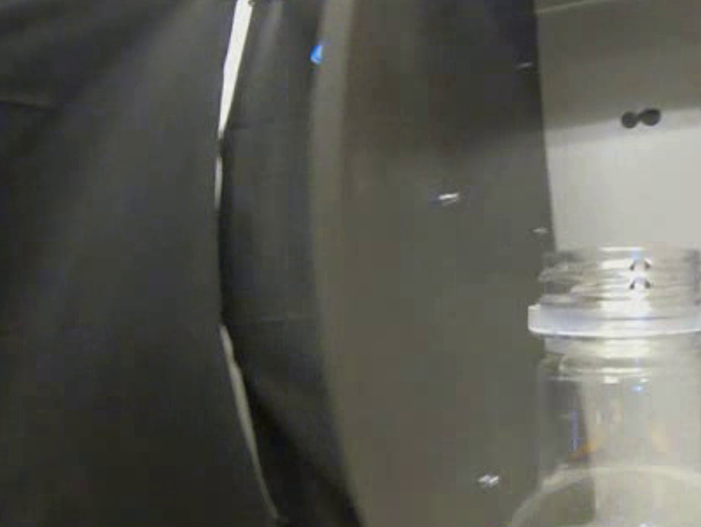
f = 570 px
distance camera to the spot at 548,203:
44.2cm
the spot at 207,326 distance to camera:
87.5cm
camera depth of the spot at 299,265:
83.4cm
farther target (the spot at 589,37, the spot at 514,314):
the spot at 589,37
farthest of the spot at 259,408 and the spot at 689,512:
the spot at 259,408
